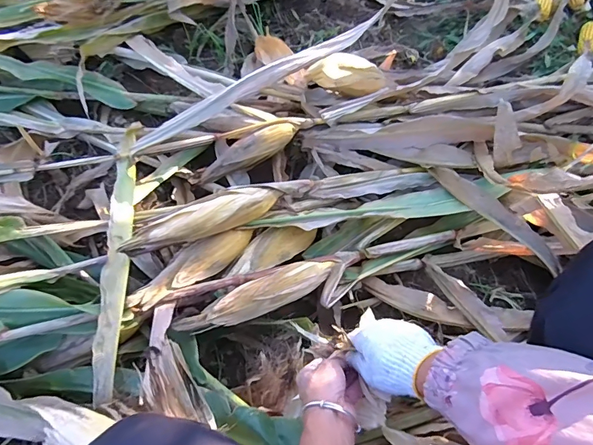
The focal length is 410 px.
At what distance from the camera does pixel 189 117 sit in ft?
2.684

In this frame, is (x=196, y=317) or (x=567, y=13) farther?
(x=567, y=13)

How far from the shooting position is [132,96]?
3.205 ft

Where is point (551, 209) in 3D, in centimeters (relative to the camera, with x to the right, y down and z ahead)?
(41.8, -2.1, 64.4)

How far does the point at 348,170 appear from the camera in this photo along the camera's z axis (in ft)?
2.897

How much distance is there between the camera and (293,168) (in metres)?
0.986

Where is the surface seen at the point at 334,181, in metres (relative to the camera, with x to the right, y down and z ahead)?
(0.079, -0.084, 0.825)

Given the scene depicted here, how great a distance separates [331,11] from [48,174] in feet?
2.787

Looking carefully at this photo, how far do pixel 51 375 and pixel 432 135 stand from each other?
2.613 feet

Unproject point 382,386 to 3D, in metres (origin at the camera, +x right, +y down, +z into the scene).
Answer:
(0.095, 0.177, 0.443)

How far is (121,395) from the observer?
60.4 centimetres

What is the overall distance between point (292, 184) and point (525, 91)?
555mm

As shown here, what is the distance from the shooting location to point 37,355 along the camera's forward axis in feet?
2.297

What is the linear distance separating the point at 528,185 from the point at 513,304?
0.958 feet

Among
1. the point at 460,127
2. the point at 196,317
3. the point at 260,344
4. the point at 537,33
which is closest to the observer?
the point at 196,317

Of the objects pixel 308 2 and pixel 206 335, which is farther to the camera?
pixel 308 2

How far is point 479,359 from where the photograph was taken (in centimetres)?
35.3

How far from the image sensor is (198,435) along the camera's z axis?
37.8cm

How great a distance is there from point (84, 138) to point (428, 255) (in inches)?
30.95

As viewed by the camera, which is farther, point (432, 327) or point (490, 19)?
point (490, 19)

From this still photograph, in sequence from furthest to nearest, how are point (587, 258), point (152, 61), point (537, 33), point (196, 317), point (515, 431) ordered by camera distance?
1. point (537, 33)
2. point (152, 61)
3. point (196, 317)
4. point (587, 258)
5. point (515, 431)

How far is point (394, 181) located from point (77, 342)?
0.628 meters

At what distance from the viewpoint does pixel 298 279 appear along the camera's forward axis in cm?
67.4
